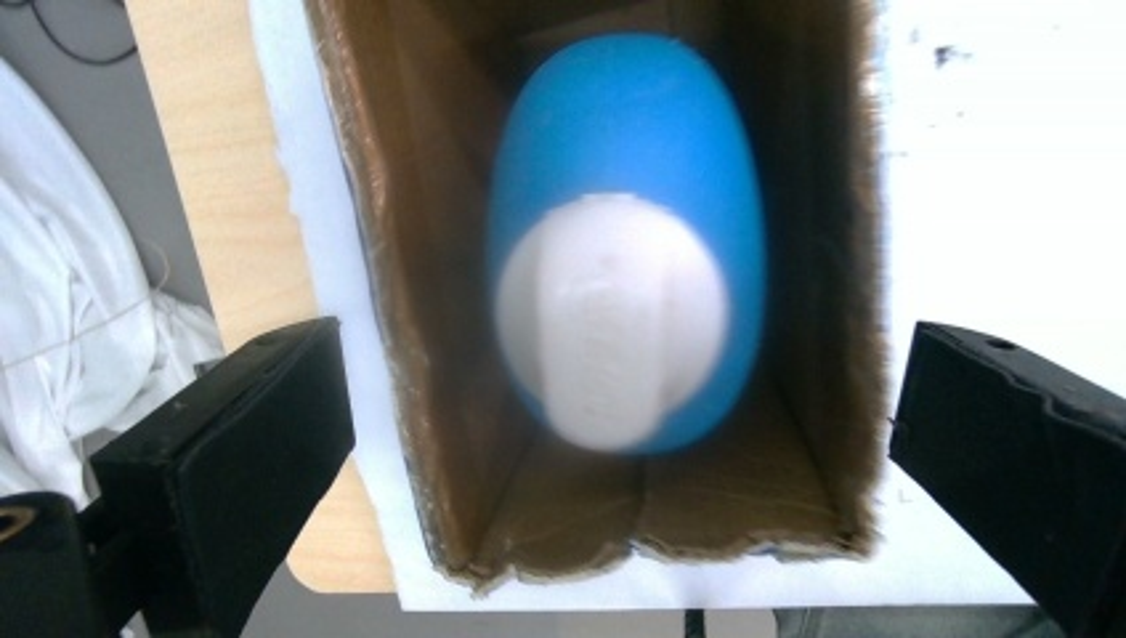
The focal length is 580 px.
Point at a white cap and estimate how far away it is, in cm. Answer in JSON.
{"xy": [612, 296], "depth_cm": 7.5}
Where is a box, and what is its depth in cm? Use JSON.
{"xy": [540, 511], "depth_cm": 15.2}
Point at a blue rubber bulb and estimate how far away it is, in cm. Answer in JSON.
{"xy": [628, 245], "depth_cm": 7.6}
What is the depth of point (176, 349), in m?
1.11
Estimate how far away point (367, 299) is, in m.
0.31
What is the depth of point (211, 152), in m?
0.32
